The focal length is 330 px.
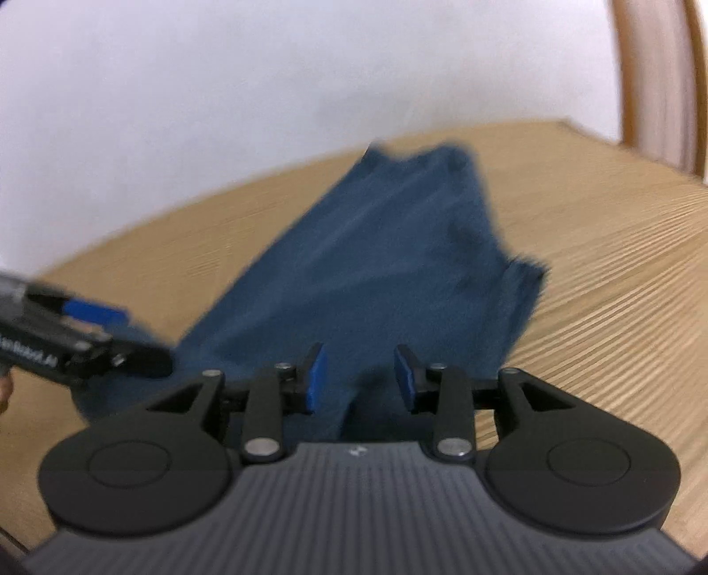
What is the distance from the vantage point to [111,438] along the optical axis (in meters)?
0.054

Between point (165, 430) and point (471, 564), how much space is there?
6.6cm

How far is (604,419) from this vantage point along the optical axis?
0.060m

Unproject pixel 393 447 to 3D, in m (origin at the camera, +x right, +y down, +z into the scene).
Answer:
(0.007, 0.029, 0.062)

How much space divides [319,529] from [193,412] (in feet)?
0.150

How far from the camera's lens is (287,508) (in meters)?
0.046

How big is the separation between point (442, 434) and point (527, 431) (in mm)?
19

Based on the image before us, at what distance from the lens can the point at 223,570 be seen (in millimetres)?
32

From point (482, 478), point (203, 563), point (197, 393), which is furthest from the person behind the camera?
point (197, 393)

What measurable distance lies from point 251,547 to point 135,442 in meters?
0.038

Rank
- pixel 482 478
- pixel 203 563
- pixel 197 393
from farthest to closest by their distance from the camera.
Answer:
pixel 197 393, pixel 482 478, pixel 203 563

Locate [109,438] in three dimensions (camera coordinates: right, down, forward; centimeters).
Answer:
(-5.7, 3.0, 5.4)

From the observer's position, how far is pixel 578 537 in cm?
3.4

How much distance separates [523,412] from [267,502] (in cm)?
6.1

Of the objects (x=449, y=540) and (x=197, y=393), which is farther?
(x=197, y=393)

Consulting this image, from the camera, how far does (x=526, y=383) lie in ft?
0.283

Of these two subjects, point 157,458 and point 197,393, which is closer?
point 157,458

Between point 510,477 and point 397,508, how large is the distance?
22 mm

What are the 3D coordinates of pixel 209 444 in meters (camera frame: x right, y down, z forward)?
(-0.032, 0.029, 0.059)

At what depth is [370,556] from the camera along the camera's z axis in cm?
3.7

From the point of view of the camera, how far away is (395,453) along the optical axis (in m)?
0.061

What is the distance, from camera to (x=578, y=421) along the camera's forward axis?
0.202 feet

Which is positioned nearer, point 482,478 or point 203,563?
point 203,563
